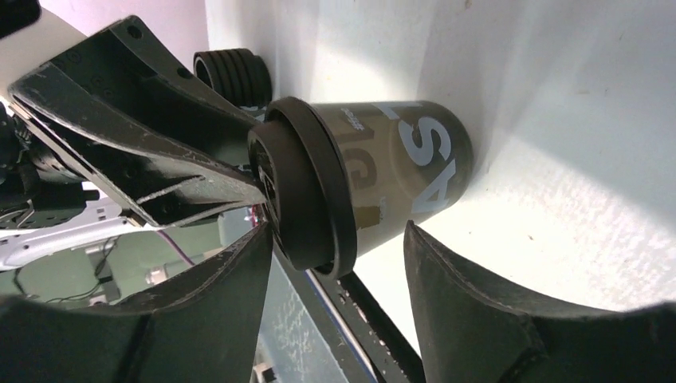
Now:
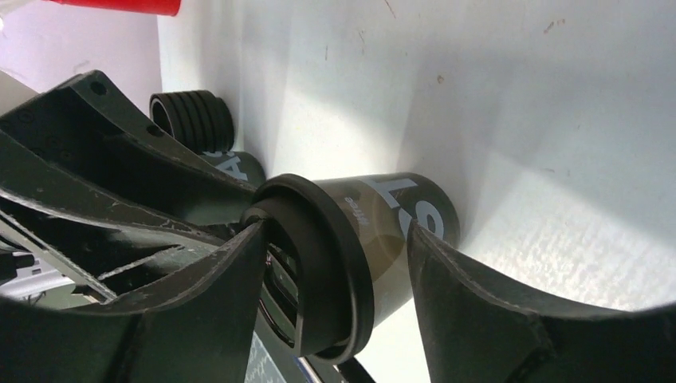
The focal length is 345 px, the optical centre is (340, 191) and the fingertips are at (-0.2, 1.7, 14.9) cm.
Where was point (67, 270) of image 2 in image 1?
[111, 193]
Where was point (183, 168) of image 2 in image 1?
[208, 108]
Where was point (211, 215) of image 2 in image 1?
[235, 154]
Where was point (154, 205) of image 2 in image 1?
[182, 140]
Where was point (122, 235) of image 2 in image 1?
[155, 165]
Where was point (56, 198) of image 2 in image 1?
[98, 126]
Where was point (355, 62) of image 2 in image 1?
[382, 0]
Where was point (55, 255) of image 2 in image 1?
[102, 179]
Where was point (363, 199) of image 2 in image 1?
[360, 114]
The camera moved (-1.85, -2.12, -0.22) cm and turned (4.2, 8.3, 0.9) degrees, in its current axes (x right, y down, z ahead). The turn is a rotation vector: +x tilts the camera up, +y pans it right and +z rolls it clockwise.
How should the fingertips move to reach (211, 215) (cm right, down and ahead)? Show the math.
Match in image 1: (235, 154)
Lens distortion: small
Corrected for the turn = (235, 154) rotated by (-4.2, -8.3, -0.9) degrees = (178, 180)
Parallax in y = 180 − 215 = -35 px
Pixels from centre = 180 − 191 = -11 px
Depth = (focal length × move down − pixels from centre × move ahead) ÷ parallax = (345 × (-2.12) − (-11) × (-0.22)) ÷ (-35) = (-731.4 − 2.42) ÷ (-35) = -733.82 ÷ (-35) = 21.0 cm
Right of the camera = (x − centre x) × depth ÷ focal length = (211 − 340) × 21.0 ÷ 345 = -7.9 cm
Down from the camera = (y − centre y) × depth ÷ focal length = (215 − 191) × 21.0 ÷ 345 = 1.5 cm
Offset = (right, down, depth) − fingertips = (-7.9, 1.5, 21.0) − (-0.2, 1.7, 14.9) = (-7.7, -0.2, 6.1) cm
Would the fingertips close on that exact spot? no
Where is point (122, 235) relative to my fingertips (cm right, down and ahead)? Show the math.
Match in image 1: (155, 165)
Lens distortion: small
Corrected for the turn = (155, 165) rotated by (-4.2, -8.3, -0.9) degrees = (85, 193)
Parallax in y = 193 − 235 = -42 px
Pixels from centre = 193 − 191 = 2 px
Depth = (focal length × move down − pixels from centre × move ahead) ÷ parallax = (345 × (-2.12) − 2 × (-0.22)) ÷ (-42) = (-731.4 − (-0.44)) ÷ (-42) = -730.96 ÷ (-42) = 17.4 cm
Right of the camera ≈ -11.2 cm
Down from the camera ≈ 2.2 cm
Offset = (right, down, depth) − fingertips = (-11.2, 2.2, 17.4) − (-0.2, 1.7, 14.9) = (-11.0, 0.5, 2.5) cm
Would the fingertips close on that exact spot? no
